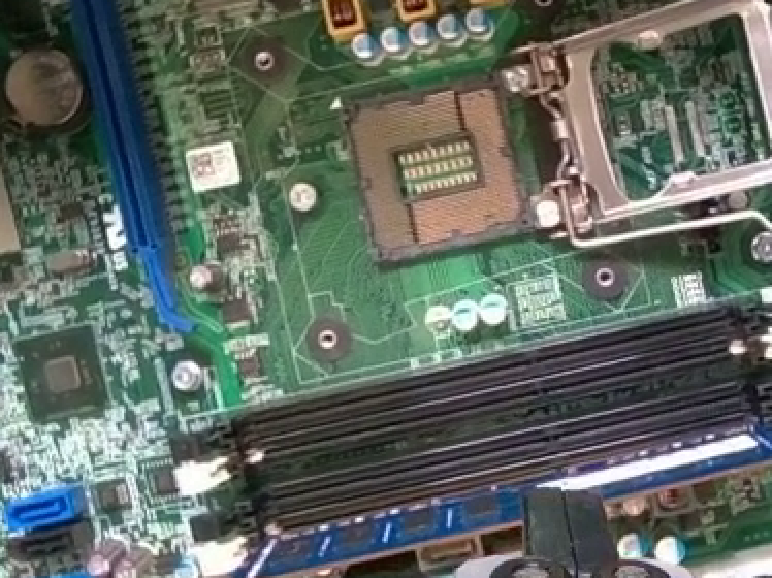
From the lens, the ram is about 18.9 centimeters away.
Looking through the camera, the open processor socket is about 21.5 centimeters away.
distance from the open processor socket @ (440, 170) to the ram @ (461, 527) is roughly 9.0 centimeters
